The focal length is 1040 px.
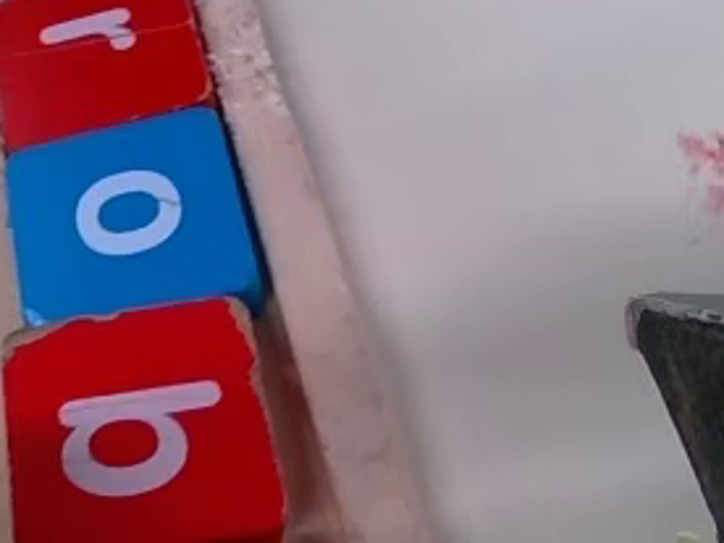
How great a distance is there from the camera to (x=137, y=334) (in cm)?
12.5

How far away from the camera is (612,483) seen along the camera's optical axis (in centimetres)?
12.7

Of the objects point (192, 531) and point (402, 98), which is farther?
point (402, 98)

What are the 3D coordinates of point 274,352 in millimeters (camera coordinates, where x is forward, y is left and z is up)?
(131, 11, -10)

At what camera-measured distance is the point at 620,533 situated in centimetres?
12.3

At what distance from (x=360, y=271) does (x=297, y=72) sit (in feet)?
0.118

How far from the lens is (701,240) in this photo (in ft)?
0.481

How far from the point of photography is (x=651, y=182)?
0.151 m

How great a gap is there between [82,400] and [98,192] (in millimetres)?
32

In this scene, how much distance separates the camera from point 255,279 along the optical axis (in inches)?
5.23

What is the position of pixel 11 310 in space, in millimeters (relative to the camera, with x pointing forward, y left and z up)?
(132, 46, -5)

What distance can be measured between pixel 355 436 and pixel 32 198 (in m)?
0.054

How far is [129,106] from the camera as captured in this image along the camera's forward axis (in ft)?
0.477

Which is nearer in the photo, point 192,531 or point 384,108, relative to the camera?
point 192,531

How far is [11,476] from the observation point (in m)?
0.114

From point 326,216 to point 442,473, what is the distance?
3.9 cm

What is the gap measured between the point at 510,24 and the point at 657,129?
2.7 centimetres

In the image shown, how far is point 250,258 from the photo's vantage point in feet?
0.441

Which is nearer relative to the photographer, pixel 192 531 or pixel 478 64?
pixel 192 531

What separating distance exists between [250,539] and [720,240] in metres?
0.076

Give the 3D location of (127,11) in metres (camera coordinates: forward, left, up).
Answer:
(0.154, 0.035, 0.039)
